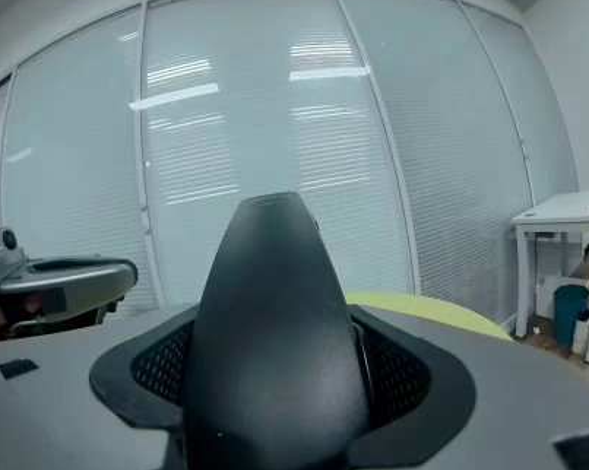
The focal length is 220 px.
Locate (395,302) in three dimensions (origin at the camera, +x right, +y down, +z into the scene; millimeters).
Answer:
(303, 211, 645)

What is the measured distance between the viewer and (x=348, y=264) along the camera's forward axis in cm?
91.5

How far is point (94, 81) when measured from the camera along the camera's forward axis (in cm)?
63.2

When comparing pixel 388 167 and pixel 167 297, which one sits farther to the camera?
pixel 388 167

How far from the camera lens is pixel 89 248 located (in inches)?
28.50

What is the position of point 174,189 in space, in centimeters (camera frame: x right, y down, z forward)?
(-46.0, -16.6, 76.1)

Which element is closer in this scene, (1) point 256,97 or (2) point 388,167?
(1) point 256,97

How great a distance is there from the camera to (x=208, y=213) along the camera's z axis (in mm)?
792

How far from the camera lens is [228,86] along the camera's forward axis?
29.51 inches

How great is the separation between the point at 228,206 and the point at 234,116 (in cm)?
36.6

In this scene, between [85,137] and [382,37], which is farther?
[382,37]

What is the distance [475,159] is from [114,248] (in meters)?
1.749

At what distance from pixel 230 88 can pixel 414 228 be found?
1000mm

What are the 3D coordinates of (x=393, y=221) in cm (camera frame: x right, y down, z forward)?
(42.9, -5.1, 91.9)

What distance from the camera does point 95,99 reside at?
0.648 metres

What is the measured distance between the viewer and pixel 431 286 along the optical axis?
0.978 m

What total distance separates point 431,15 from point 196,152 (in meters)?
1.615

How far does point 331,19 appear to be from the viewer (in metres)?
0.773

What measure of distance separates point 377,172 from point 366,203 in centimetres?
14.3

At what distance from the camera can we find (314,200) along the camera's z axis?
0.860 metres

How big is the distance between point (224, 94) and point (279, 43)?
0.368 m
